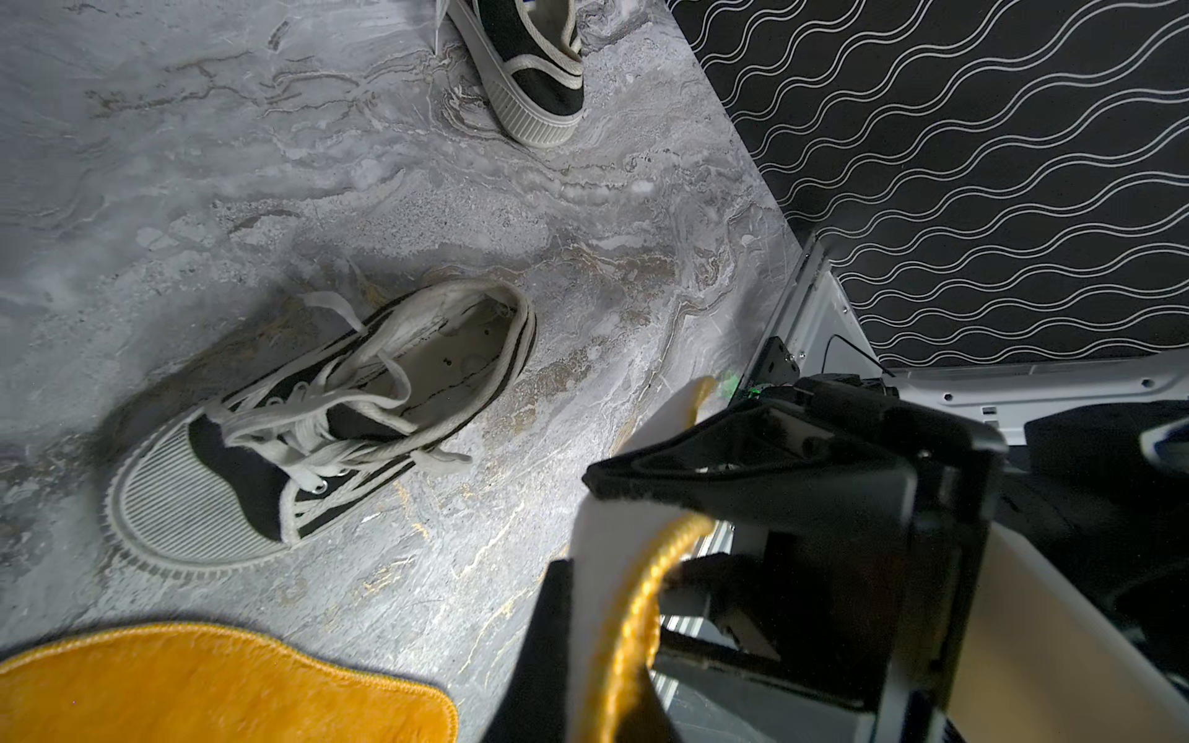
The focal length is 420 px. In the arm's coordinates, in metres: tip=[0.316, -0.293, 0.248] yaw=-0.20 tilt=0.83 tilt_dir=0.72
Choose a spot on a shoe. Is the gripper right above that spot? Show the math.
Shoe: at (241, 481)
Spot straight below the gripper: (399, 477)
Offset right in the image ≈ -0.081 m
Offset up in the image ≈ 0.007 m
Image right, in the arm's axes = (cos(yaw), sin(yaw)) = (cos(-0.20), sin(-0.20)) = (0.980, -0.199)
Image up, in the arm's axes = (-sin(yaw), cos(yaw)) = (0.199, 0.980)
Move = offset right × image right + offset up × image up = -0.081 × (0.980, -0.199) + 0.007 × (0.199, 0.980) = (-0.078, 0.023) m
New position = tip + move = (0.316, -0.293) + (-0.078, 0.023) = (0.238, -0.270) m
Distance to move = √((-0.078)² + 0.023²) = 0.081 m
Lined up (within 0.02 m)? 0.081 ≥ 0.02, so no
